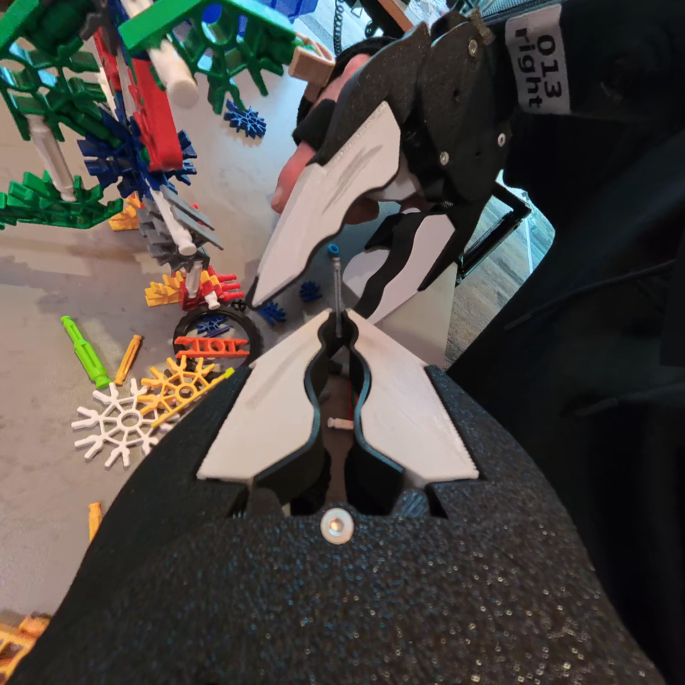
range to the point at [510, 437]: 7.2cm
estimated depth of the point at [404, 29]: 106.7cm
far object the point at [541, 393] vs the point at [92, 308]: the point at [541, 393]
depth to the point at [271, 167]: 25.3cm
